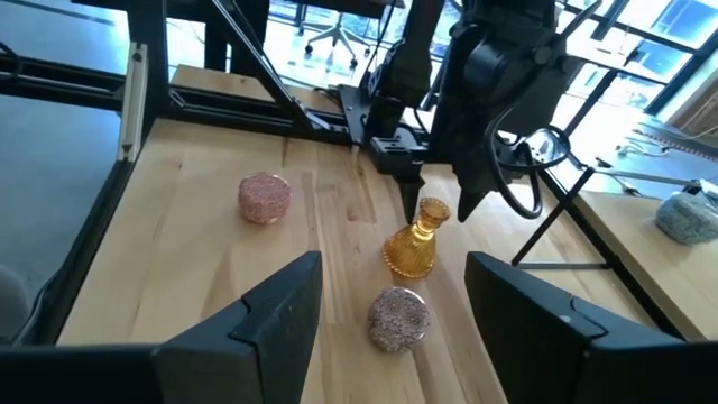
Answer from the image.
Query: the depth at the spot at (601, 126) (inches)?
Result: approx. 143.0 inches
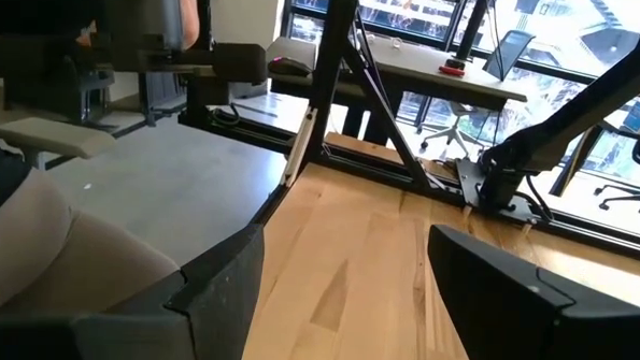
Query: the depth at the spot at (148, 132) (inches)?
Result: approx. 99.6 inches
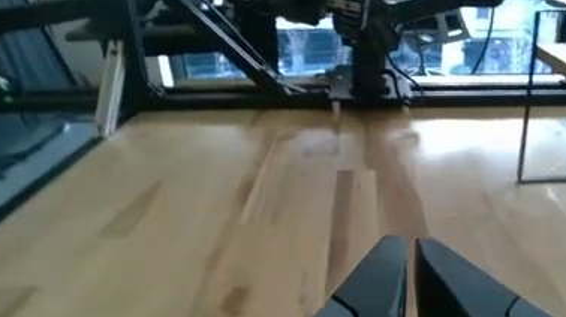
Query: the depth at the spot at (336, 298) (inches)?
Result: approx. 2.9 inches
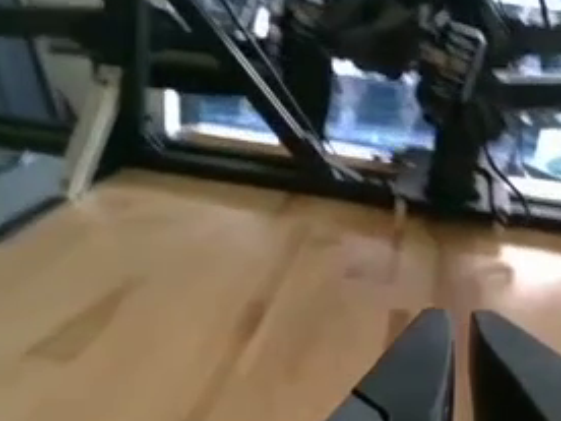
Query: the depth at the spot at (346, 330) (inches)?
Result: approx. 18.5 inches
